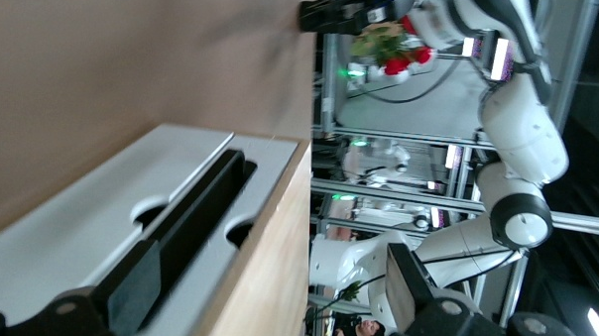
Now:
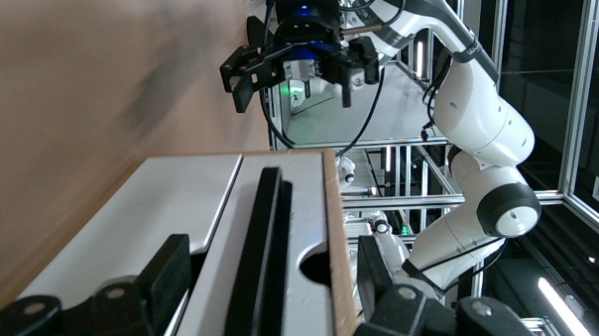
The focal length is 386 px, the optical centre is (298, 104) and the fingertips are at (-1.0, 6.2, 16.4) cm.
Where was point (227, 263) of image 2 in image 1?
[167, 215]
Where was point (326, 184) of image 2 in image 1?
[285, 170]
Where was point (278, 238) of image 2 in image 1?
[221, 205]
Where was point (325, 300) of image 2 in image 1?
[230, 258]
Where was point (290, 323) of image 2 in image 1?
[197, 268]
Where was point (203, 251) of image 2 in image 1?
[165, 204]
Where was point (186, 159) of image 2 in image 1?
[190, 129]
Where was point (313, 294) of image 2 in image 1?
[226, 252]
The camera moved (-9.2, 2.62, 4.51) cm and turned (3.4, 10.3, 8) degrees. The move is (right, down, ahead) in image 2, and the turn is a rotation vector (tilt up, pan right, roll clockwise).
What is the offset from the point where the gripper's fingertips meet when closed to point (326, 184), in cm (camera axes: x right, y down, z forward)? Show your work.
Same point in image 1: (285, 170)
Lens distortion: small
With the camera's turn undone = (285, 170) rotated by (-3.4, -10.3, -8) degrees = (225, 202)
Shift in x = 225 − 326 = -101 px
Pixels from centre = 225 − 298 = -73 px
Depth = (focal length × move right − pixels from centre × move ahead) / shift = (386 × (-9.2) − (-73) × 4.51) / (-101) = (-3551.2 − (-329.23)) / (-101) = -3221.97 / (-101) = 31.9 cm
Right of the camera = (x − centre x) × depth / focal length = (326 − 298) × 31.9 / 386 = 2.3 cm
Down from the camera = (y − centre y) × depth / focal length = (184 − 104) × 31.9 / 386 = 6.6 cm
From the fingertips = (right, down, depth) − fingertips = (2.3, 6.6, 31.9) − (-1.0, 6.2, 16.4) = (3.3, 0.4, 15.5) cm
Between the fingers? no
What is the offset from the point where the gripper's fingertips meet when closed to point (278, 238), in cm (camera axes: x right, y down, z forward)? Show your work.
Same point in image 1: (221, 205)
Lens distortion: small
With the camera's turn undone = (221, 205) rotated by (-3.4, -10.3, -8) degrees = (161, 251)
Shift in x = 161 − 278 = -117 px
Pixels from centre = 161 − 298 = -137 px
Depth = (focal length × move right − pixels from centre × move ahead) / shift = (386 × (-9.2) − (-137) × 4.51) / (-117) = (-3551.2 − (-617.87)) / (-117) = -2933.33 / (-117) = 25.1 cm
Right of the camera = (x − centre x) × depth / focal length = (278 − 298) × 25.1 / 386 = -1.3 cm
Down from the camera = (y − centre y) × depth / focal length = (238 − 104) × 25.1 / 386 = 8.7 cm
From the fingertips = (right, down, depth) − fingertips = (-1.3, 8.7, 25.1) − (-1.0, 6.2, 16.4) = (-0.3, 2.5, 8.7) cm
Between the fingers? no
